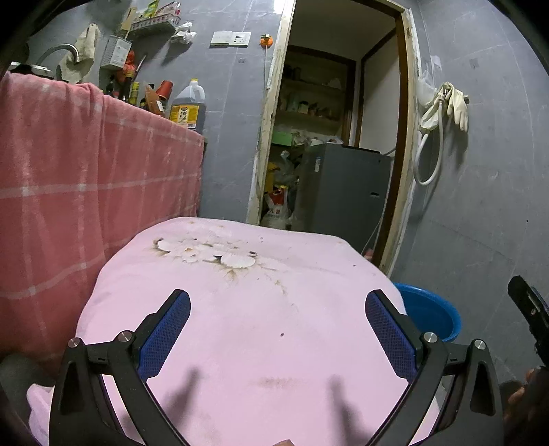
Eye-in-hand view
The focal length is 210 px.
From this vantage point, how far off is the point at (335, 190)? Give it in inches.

48.4 in

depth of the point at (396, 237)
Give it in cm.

94.8 cm

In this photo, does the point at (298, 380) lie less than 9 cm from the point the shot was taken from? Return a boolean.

false

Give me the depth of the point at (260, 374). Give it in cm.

13.7 cm

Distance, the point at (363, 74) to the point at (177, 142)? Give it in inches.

84.5 in

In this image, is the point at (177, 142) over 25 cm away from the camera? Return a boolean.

true

